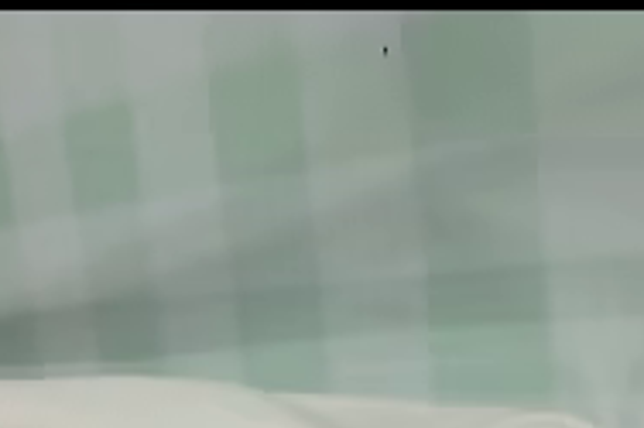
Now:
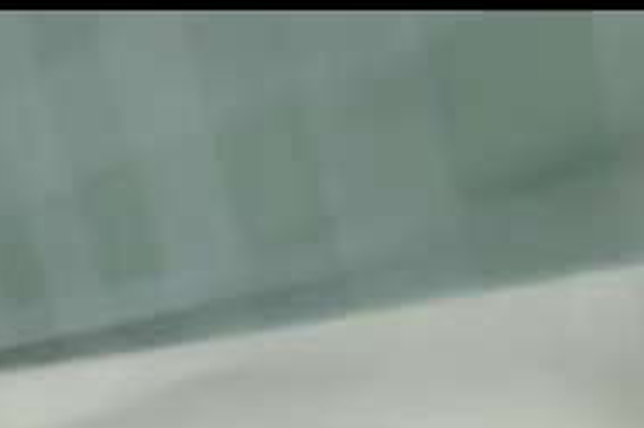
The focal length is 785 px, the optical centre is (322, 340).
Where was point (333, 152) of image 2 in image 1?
[335, 325]
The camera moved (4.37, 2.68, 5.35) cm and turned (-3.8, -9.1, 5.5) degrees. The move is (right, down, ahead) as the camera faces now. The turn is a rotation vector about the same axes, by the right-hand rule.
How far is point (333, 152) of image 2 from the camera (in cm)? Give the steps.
Same point in image 1: (335, 325)
Lens distortion: small
Corrected for the turn = (335, 325) rotated by (3.8, 9.1, -5.5) degrees = (457, 265)
Parallax in x = 457 - 333 = 124 px
Pixels from centre = 457 - 322 = 135 px
Depth = (focal length * move right - pixels from centre * move ahead) / parallax = (785 * 4.37 - 135 * 5.35) / 124 = (3430.45 - 722.25) / 124 = 2708.2 / 124 = 21.8 cm
